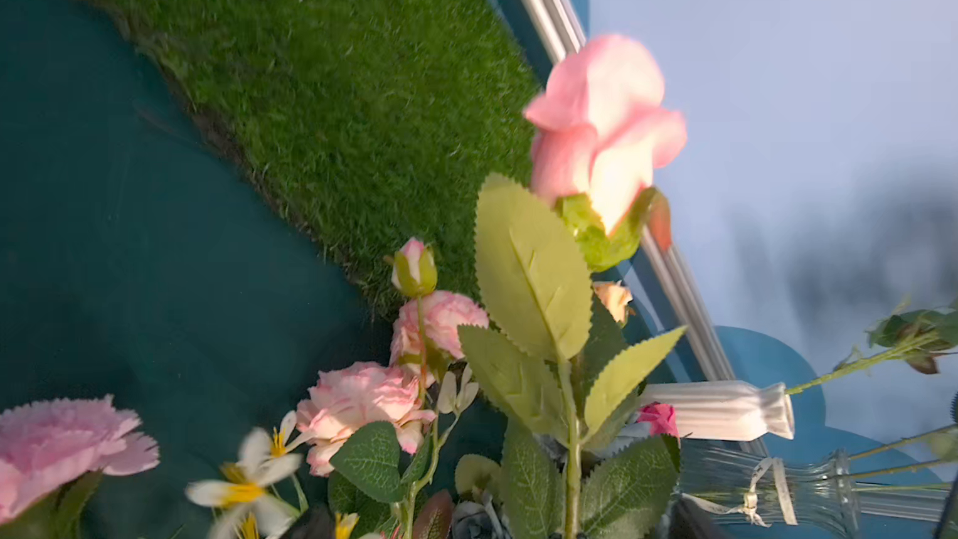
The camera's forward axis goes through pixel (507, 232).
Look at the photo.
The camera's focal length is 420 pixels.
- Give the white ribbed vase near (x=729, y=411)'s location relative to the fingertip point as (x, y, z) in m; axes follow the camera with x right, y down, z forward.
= (0.229, 0.086, 0.328)
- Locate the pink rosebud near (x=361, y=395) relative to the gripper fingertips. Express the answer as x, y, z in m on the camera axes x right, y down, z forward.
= (-0.075, 0.014, 0.130)
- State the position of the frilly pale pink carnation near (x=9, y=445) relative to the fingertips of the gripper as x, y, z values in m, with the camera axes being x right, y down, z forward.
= (-0.158, 0.002, 0.039)
